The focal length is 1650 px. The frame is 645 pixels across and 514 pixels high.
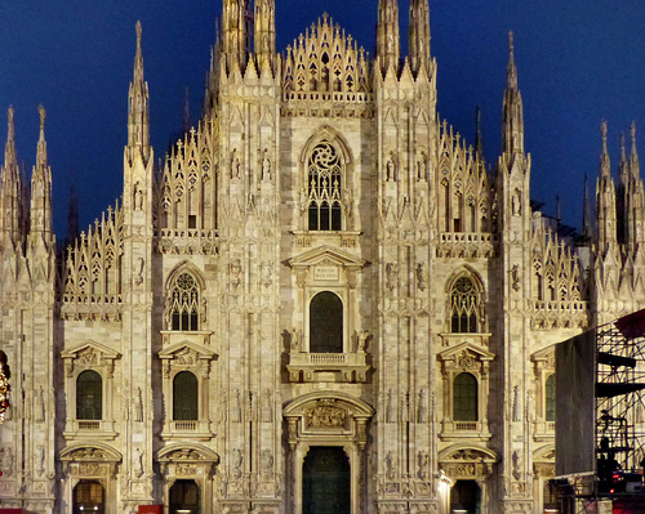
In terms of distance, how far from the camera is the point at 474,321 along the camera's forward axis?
57297 millimetres

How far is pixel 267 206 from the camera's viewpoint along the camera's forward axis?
2186 inches

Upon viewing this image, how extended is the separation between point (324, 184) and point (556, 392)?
12874mm

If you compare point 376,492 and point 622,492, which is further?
point 376,492

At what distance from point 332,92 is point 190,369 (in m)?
10.7

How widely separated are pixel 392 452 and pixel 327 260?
689 centimetres

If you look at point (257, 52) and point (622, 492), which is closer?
point (622, 492)

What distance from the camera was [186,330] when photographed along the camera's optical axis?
56.0 meters

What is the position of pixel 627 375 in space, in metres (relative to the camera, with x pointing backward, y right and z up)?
(-54.08, 9.93, -3.86)

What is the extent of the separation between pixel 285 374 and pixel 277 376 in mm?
707

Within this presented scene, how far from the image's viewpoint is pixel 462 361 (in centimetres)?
5683

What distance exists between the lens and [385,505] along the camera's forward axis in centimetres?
5497

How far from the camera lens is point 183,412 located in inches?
2212

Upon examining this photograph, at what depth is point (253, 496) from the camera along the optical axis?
54.7 m

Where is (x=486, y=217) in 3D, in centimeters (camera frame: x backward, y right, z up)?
(-5755, 572, 139)

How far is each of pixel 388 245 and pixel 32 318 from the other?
12.1 metres

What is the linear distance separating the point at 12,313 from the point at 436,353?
14406mm

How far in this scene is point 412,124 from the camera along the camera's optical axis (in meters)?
56.0

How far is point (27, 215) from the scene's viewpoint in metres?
56.4

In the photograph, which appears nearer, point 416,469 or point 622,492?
point 622,492

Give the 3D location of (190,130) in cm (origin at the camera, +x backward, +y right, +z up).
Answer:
(-5820, -467, 447)
